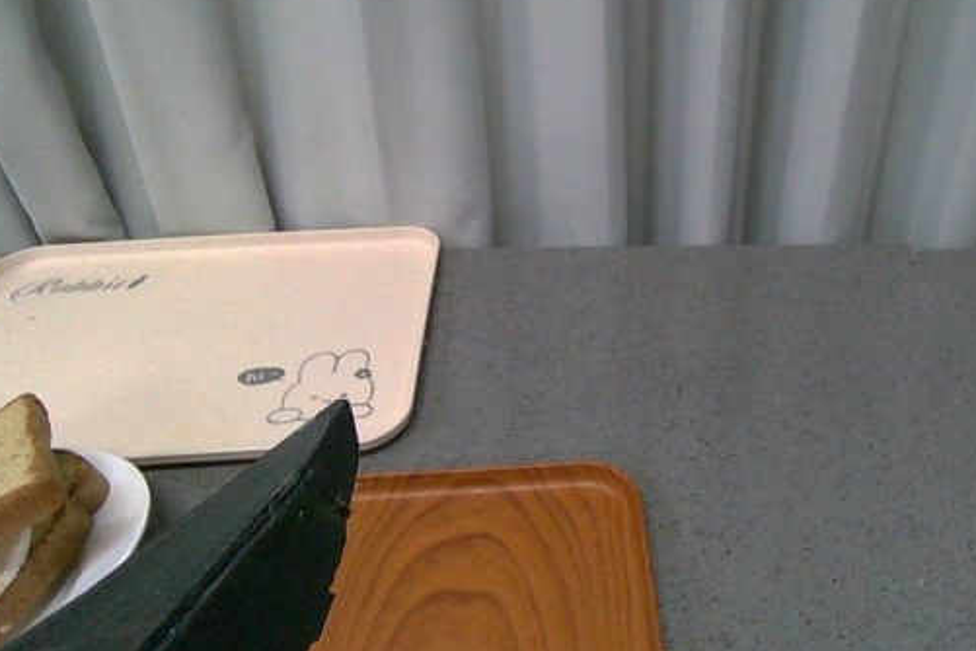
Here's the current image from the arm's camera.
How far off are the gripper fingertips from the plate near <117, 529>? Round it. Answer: 0.41 m
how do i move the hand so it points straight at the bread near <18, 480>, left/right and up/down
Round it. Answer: left by 0.28 m, down by 0.21 m
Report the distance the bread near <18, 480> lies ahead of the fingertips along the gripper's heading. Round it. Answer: 0.18 m
